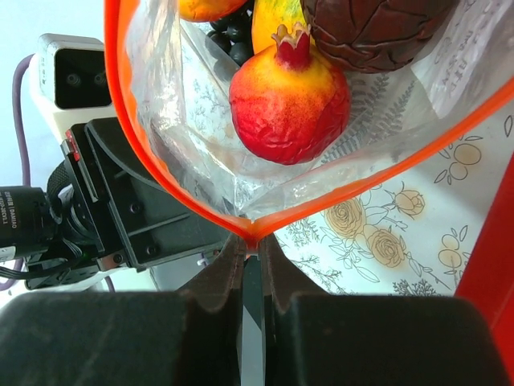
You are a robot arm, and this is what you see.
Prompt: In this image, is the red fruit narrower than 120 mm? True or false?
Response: true

